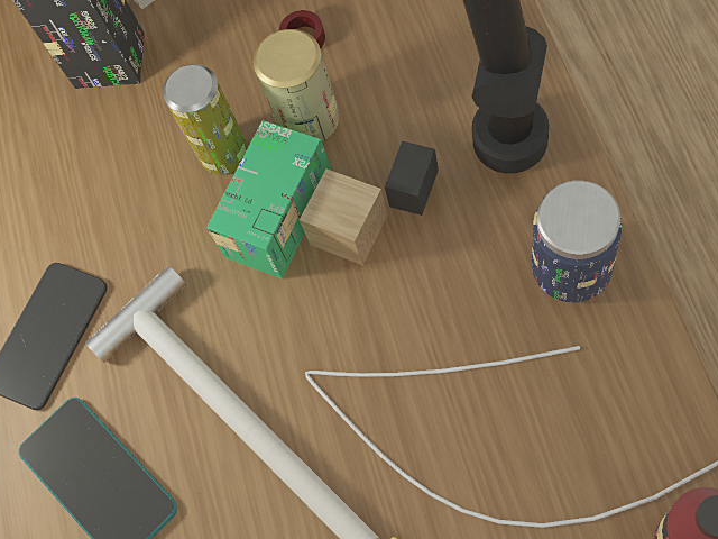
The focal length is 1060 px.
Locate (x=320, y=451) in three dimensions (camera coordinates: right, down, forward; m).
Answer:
(-0.036, 0.169, 0.982)

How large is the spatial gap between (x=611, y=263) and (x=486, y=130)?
193 millimetres

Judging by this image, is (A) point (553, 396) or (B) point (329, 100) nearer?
(A) point (553, 396)

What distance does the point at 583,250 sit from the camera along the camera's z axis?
899mm

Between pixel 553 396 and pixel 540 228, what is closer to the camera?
pixel 540 228

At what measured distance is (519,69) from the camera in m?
0.925

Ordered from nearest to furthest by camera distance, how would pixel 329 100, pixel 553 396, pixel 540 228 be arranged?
1. pixel 540 228
2. pixel 553 396
3. pixel 329 100

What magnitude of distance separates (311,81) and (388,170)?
13.3 centimetres

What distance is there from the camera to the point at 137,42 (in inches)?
45.92

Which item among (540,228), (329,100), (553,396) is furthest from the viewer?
(329,100)

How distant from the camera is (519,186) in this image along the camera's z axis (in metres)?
1.058

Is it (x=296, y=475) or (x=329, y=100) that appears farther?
(x=329, y=100)

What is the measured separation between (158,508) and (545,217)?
0.439 metres

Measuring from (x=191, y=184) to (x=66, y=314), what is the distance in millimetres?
184

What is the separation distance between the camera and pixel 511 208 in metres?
1.051

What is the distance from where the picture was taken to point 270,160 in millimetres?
1022

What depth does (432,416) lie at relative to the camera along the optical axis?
3.218ft

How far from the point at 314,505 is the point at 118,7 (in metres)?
0.555

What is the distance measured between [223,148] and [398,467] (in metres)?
0.360

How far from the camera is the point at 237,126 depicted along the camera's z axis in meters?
1.068

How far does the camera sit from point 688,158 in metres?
1.952

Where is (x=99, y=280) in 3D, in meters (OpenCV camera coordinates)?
(-0.262, 0.011, 1.073)

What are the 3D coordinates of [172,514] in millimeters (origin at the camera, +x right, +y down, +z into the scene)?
(-171, 224, 972)
